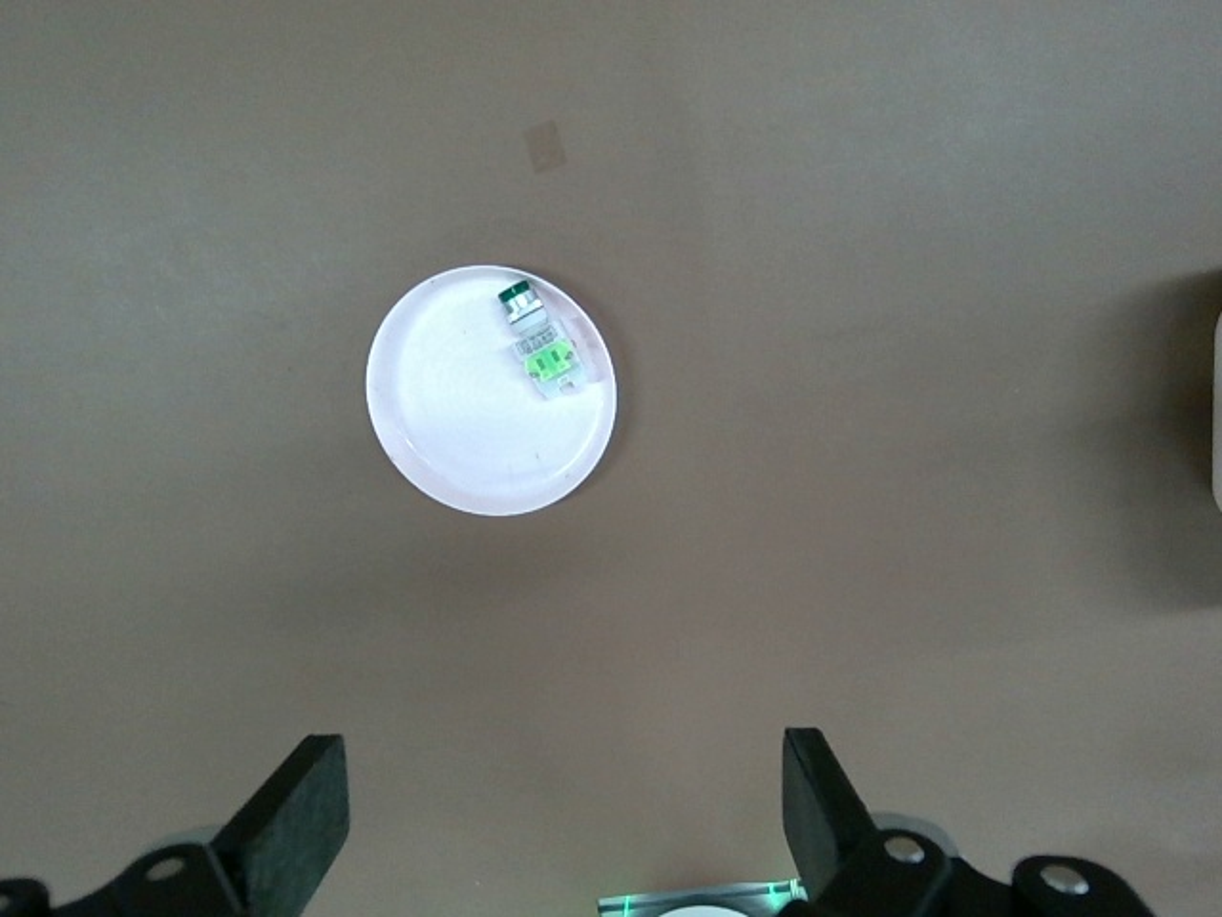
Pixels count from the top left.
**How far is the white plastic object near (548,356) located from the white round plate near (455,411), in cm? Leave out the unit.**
9.1

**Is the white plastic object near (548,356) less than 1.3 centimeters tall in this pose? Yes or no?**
No.

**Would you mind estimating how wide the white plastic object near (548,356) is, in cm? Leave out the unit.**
3.7

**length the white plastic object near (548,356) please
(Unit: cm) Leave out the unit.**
8.5

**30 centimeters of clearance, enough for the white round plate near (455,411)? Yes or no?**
Yes.

